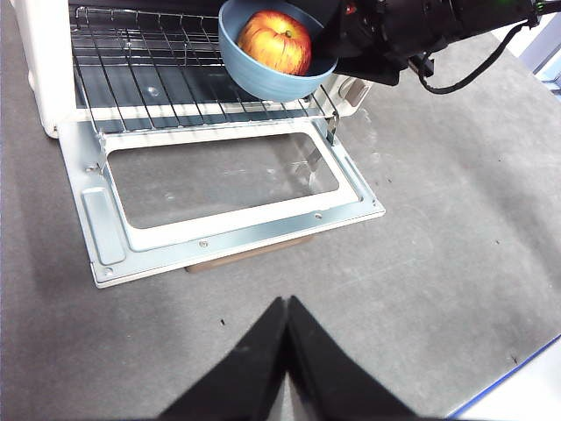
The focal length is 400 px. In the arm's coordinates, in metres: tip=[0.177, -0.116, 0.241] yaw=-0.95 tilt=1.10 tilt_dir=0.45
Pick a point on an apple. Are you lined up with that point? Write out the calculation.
Apple: pixel (276, 41)
Where the gripper would land if it went straight down: below the image
Gap right in the image ≈ 0.009 m
Gap up in the image ≈ 0.294 m
Image right, in the arm's axes = (cos(yaw), sin(yaw)) = (cos(-0.95), sin(-0.95)) = (0.582, -0.813)
Image up, in the arm's axes = (-sin(yaw), cos(yaw)) = (0.813, 0.582)
Move = gap right * image right + gap up * image up = 0.009 * (0.582, -0.813) + 0.294 * (0.813, 0.582) = (0.244, 0.164) m
Target = tip + move = (0.177, -0.116) + (0.244, 0.164) = (0.421, 0.048) m
Distance to move = sqrt(0.244^2 + 0.164^2) = 0.294 m
Lined up (within 0.02 m)? 0.294 >= 0.02, so no
